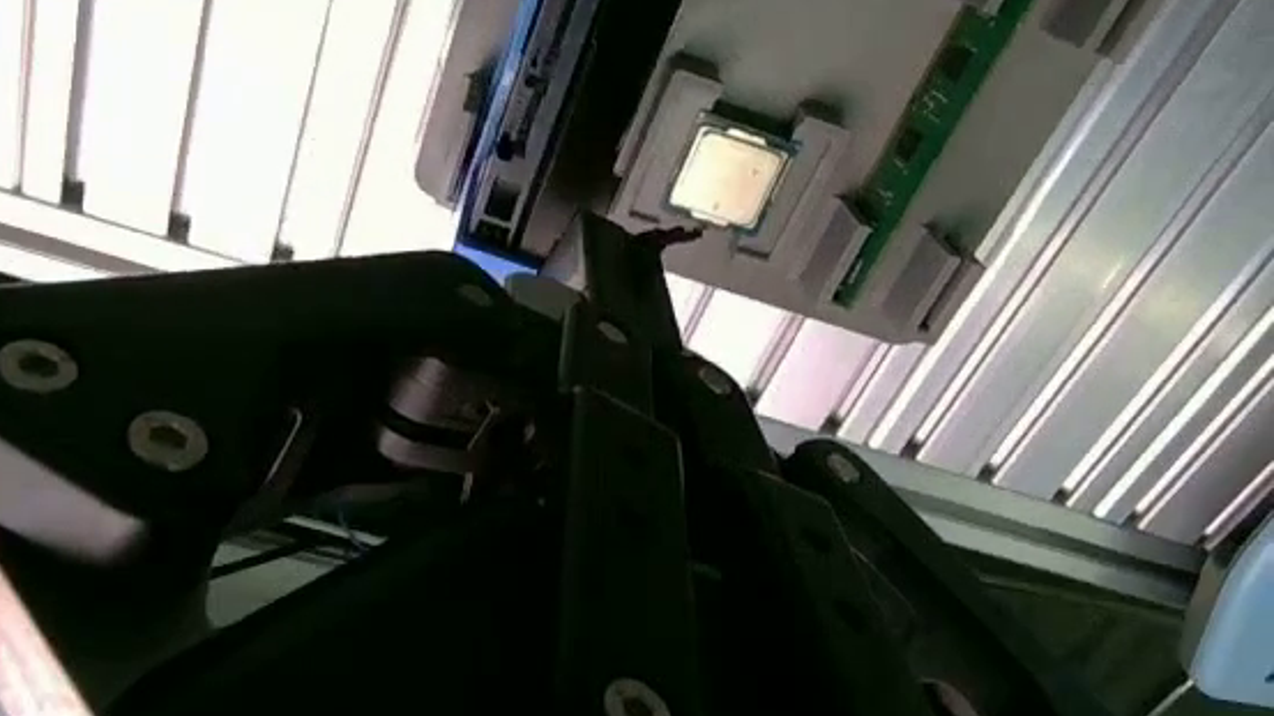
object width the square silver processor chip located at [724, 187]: 3.3 cm
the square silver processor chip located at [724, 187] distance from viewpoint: 31.3 cm
